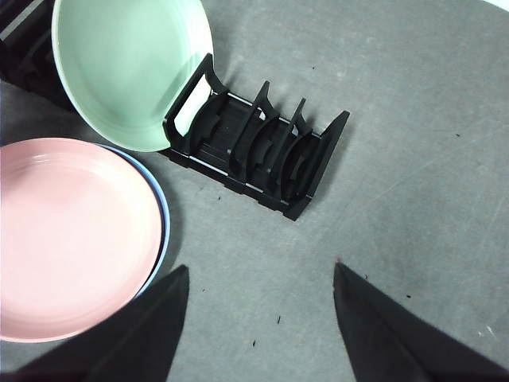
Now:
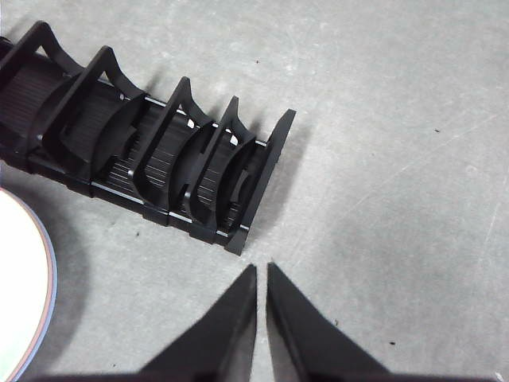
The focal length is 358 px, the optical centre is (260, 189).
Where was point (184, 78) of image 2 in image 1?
[266, 82]
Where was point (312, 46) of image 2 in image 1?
[359, 57]
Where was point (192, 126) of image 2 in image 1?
[263, 119]
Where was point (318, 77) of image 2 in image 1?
[362, 84]
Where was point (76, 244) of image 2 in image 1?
[175, 202]
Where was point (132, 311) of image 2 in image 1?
[216, 253]
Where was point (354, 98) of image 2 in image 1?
[391, 103]
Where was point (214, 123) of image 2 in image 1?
[280, 117]
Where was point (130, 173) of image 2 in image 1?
[229, 152]
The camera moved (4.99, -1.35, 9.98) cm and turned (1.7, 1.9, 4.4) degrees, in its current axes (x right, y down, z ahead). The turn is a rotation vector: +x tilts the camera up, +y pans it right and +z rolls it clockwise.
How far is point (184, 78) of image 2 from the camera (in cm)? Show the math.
Match in image 1: (266, 82)
Lens distortion: small
With the camera's turn undone = (266, 82) rotated by (-1.7, -1.9, -4.4) degrees = (246, 94)
Parallax in x = 246 - 184 = 62 px
Pixels from centre = 246 - 260 = -14 px
Depth = (focal length * move right - pixels from centre * move ahead) / parallax = (358 * 4.99 - (-14) * 9.98) / 62 = (1786.42 - (-139.72)) / 62 = 1926.14 / 62 = 31.1 cm
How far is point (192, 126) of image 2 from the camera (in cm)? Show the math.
Match in image 1: (263, 119)
Lens distortion: small
With the camera's turn undone = (263, 119) rotated by (-1.7, -1.9, -4.4) degrees = (246, 130)
Parallax in x = 246 - 192 = 54 px
Pixels from centre = 246 - 260 = -14 px
Depth = (focal length * move right - pixels from centre * move ahead) / parallax = (358 * 4.99 - (-14) * 9.98) / 54 = (1786.42 - (-139.72)) / 54 = 1926.14 / 54 = 35.7 cm
